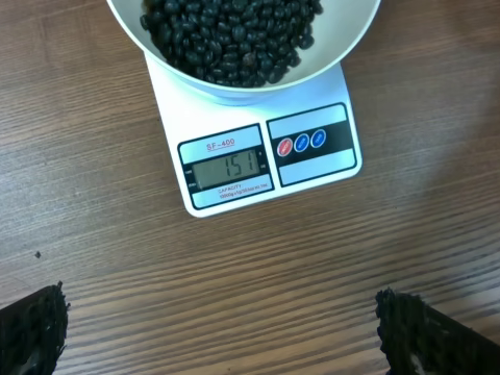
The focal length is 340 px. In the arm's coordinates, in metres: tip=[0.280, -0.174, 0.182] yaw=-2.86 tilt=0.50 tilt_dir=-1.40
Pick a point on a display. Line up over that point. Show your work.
Display: at (233, 167)
Where the gripper would land: (215, 236)
Error right in the picture: about 0.014 m
Error up in the picture: about 0.058 m
Picture right, in the arm's axes = (cos(yaw), sin(yaw)) = (cos(-2.86), sin(-2.86)) = (-0.961, -0.278)
Picture up, in the arm's axes = (-sin(yaw), cos(yaw)) = (0.278, -0.961)
Move = error right * picture right + error up * picture up = 0.014 * (-0.961, -0.278) + 0.058 * (0.278, -0.961) = (0.003, -0.060) m
New position = tip + move = (0.280, -0.174) + (0.003, -0.060) = (0.283, -0.234) m
Length of the move = sqrt(0.003^2 + (-0.060)^2) = 0.060 m
Lined up before moving (within 0.02 m)? 0.060 >= 0.02, so no
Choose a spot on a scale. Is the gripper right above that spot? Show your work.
Scale: at (264, 150)
Where the gripper would land: (215, 236)
Error right in the picture: about 0.037 m
Error up in the picture: about 0.071 m
Picture right, in the arm's axes = (cos(yaw), sin(yaw)) = (cos(-2.86), sin(-2.86)) = (-0.961, -0.278)
Picture up, in the arm's axes = (-sin(yaw), cos(yaw)) = (0.278, -0.961)
Move = error right * picture right + error up * picture up = 0.037 * (-0.961, -0.278) + 0.071 * (0.278, -0.961) = (-0.016, -0.079) m
New position = tip + move = (0.280, -0.174) + (-0.016, -0.079) = (0.264, -0.253) m
Length of the move = sqrt((-0.016)^2 + (-0.079)^2) = 0.081 m
Lined up (within 0.02 m)? 0.081 >= 0.02, so no
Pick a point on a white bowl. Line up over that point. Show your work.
White bowl: at (340, 25)
Where the gripper would land: (215, 236)
Error right in the picture: about 0.078 m
Error up in the picture: about 0.147 m
Picture right, in the arm's axes = (cos(yaw), sin(yaw)) = (cos(-2.86), sin(-2.86)) = (-0.961, -0.278)
Picture up, in the arm's axes = (-sin(yaw), cos(yaw)) = (0.278, -0.961)
Move = error right * picture right + error up * picture up = 0.078 * (-0.961, -0.278) + 0.147 * (0.278, -0.961) = (-0.034, -0.163) m
New position = tip + move = (0.280, -0.174) + (-0.034, -0.163) = (0.246, -0.337) m
Length of the move = sqrt((-0.034)^2 + (-0.163)^2) = 0.167 m
Lined up before moving (within 0.02 m)? 0.167 >= 0.02, so no
